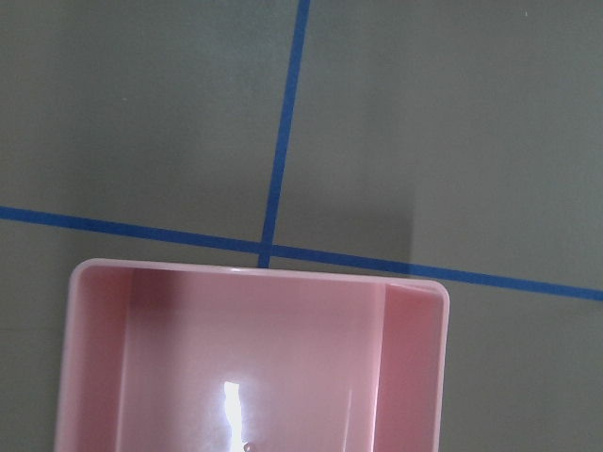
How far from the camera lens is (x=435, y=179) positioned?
0.403 metres

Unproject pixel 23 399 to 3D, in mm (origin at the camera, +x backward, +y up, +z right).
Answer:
(-358, -145, -231)

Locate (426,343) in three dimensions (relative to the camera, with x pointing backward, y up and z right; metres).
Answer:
(-0.317, -0.086, 0.090)

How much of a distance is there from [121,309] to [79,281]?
90 millimetres

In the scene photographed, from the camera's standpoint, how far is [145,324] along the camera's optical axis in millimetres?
368

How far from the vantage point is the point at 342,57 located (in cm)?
39.2

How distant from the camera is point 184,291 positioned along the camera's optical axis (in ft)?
1.221

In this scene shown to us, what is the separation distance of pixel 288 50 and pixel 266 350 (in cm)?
26.6

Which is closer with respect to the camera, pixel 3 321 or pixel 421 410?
pixel 421 410

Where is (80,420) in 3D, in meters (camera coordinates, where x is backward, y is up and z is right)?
(-0.290, -0.131, -0.148)

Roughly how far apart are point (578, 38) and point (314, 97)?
0.269m

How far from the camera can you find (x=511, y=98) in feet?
1.354

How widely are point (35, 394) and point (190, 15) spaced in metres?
0.345

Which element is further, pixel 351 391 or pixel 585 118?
pixel 585 118

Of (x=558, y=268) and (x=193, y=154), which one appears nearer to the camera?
(x=193, y=154)

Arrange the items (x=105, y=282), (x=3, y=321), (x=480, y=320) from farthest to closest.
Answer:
(x=480, y=320), (x=3, y=321), (x=105, y=282)

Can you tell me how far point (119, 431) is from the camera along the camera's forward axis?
36.6cm

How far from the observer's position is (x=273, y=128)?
1.262 ft

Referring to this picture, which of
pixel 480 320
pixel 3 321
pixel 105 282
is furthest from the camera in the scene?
pixel 480 320

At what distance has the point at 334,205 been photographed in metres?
0.391

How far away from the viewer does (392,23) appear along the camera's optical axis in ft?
1.307

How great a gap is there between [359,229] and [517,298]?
16.8cm

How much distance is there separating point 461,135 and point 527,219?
0.103m
